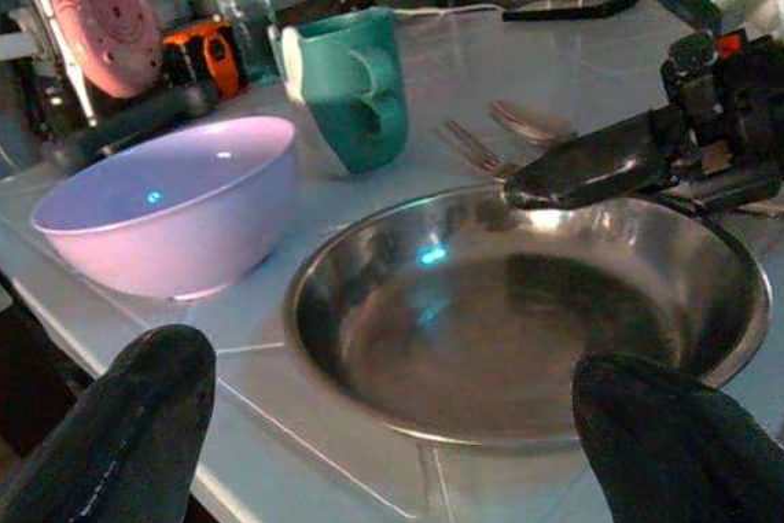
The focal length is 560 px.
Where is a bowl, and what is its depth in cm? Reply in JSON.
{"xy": [177, 213], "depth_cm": 23.7}
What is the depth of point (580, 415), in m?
0.096
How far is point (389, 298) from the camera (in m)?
0.249
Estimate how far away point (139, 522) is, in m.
0.067
